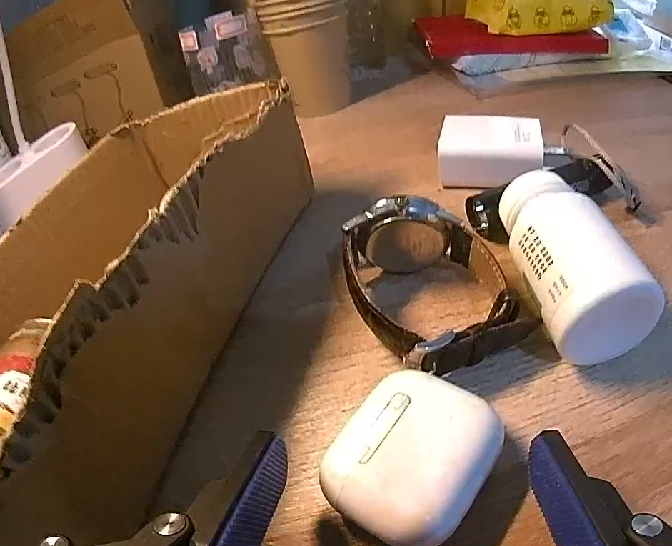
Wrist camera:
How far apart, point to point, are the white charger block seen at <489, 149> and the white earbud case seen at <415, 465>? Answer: 0.168 m
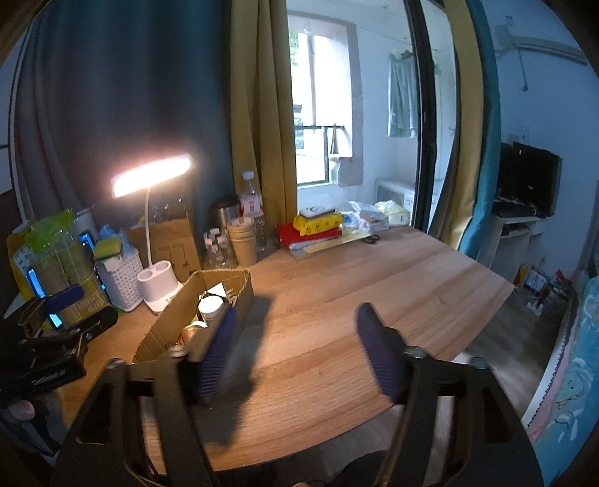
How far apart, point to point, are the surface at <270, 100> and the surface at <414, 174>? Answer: 2.248 m
